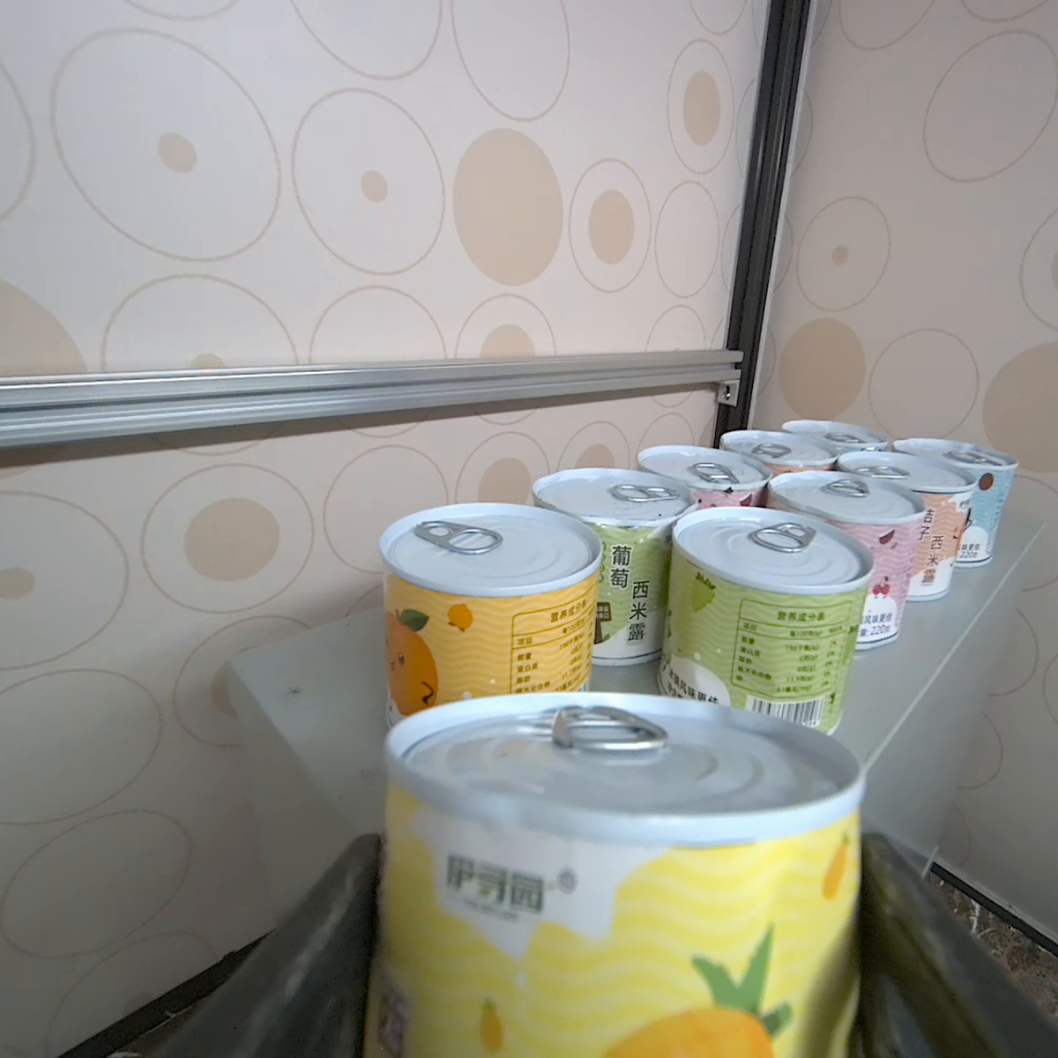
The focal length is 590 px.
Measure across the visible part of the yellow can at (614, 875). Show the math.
Physical span: about 6.3 cm
Edge pixels: (382, 875), (858, 875)
Apparent span = 858 - 382 = 476 px
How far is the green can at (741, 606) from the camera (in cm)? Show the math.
Physical span: about 6.6 cm
Edge pixels: (669, 590), (857, 633)
Apparent span = sqrt((857 - 669)^2 + (633 - 590)^2) = 193 px
Depth = focal length * physical span / apparent span = 590 * 6.6 / 193 = 20.2 cm
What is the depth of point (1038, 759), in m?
0.582
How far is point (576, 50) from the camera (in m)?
0.478
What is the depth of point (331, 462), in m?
0.448
